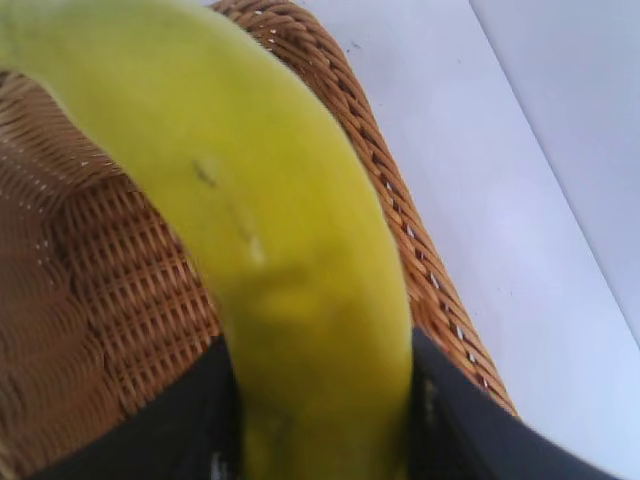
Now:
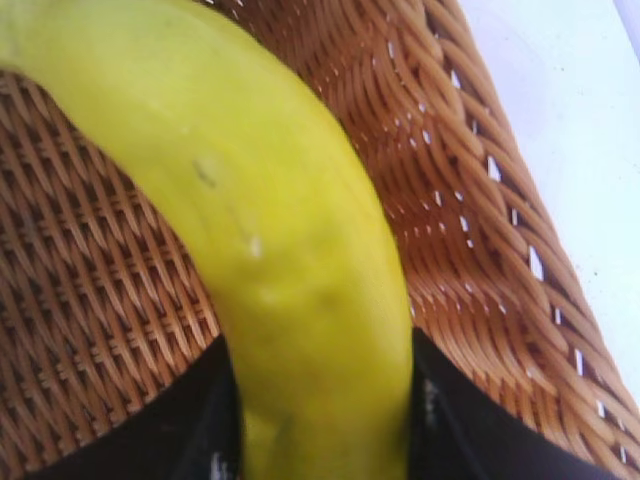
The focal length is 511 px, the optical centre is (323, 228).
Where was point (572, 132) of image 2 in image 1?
[490, 198]
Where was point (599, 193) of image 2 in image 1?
[512, 238]
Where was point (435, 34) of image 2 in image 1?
[376, 163]
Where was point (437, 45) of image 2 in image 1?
[377, 169]
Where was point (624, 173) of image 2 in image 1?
[530, 224]
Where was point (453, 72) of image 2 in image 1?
[386, 182]
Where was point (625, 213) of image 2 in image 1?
[532, 251]
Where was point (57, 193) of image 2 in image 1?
[170, 245]
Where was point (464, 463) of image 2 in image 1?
on the gripper
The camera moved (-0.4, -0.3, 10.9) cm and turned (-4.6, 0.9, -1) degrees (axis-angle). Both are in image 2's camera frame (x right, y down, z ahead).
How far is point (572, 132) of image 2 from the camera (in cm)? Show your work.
Match in image 1: (490, 198)
Lens distortion: small
Without the rotation = (490, 198) rotated by (4.6, -0.9, 1) degrees = (483, 160)
Parallax in x = 483 - 572 = -89 px
Pixels from centre = 483 - 323 = 160 px
Depth = (focal length * move right - pixels from centre * move ahead) / parallax = (511 * (-0.4) - 160 * 10.9) / (-89) = (-204.4 - 1744) / (-89) = -1948.4 / (-89) = 21.9 cm
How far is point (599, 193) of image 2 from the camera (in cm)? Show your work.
Match in image 1: (512, 238)
Lens distortion: small
Without the rotation = (512, 238) rotated by (4.6, -0.9, 1) degrees = (503, 200)
Parallax in x = 503 - 599 = -96 px
Pixels from centre = 503 - 323 = 180 px
Depth = (focal length * move right - pixels from centre * move ahead) / parallax = (511 * (-0.4) - 180 * 10.9) / (-96) = (-204.4 - 1962) / (-96) = -2166.4 / (-96) = 22.6 cm
